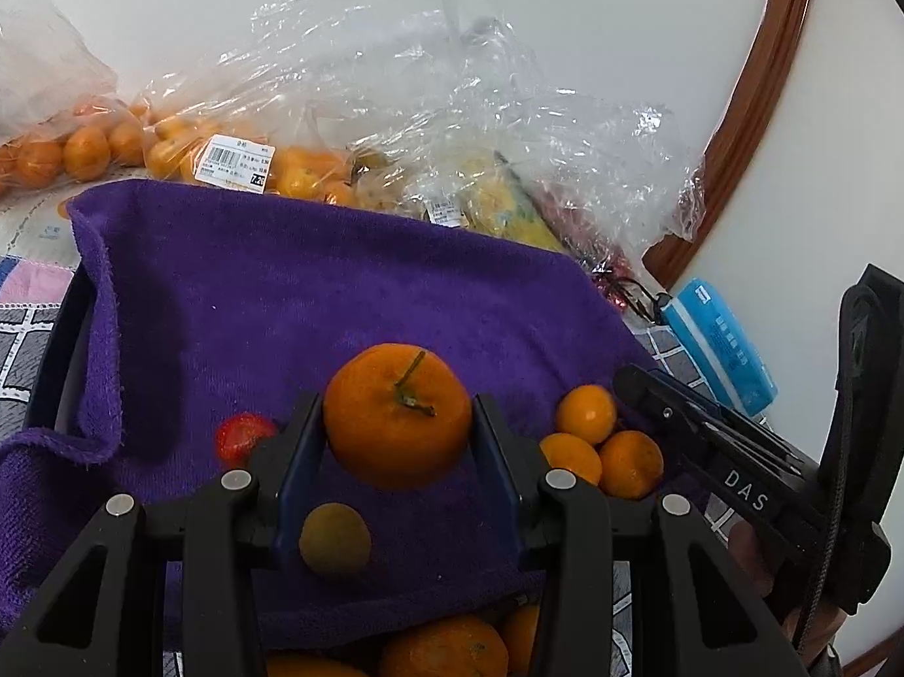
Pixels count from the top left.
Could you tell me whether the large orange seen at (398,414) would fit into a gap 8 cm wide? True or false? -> True.
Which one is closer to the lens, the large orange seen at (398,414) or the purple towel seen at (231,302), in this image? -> Of the large orange seen at (398,414) and the purple towel seen at (231,302), the camera is closer to the large orange.
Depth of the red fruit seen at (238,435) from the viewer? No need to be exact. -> The camera sees the red fruit seen at (238,435) at a depth of 12 cm.
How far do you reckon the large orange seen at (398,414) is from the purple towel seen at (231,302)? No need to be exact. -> From the large orange seen at (398,414) to the purple towel seen at (231,302) it is 13 cm.
